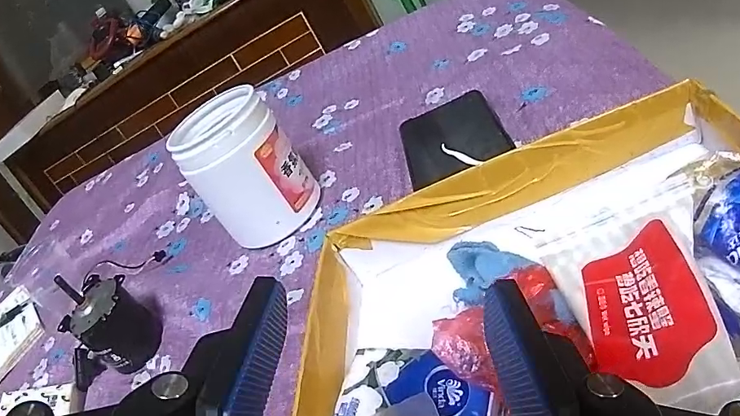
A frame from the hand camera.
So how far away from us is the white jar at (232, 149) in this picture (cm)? 34.0 cm.
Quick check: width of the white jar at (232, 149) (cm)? 7.8 cm.
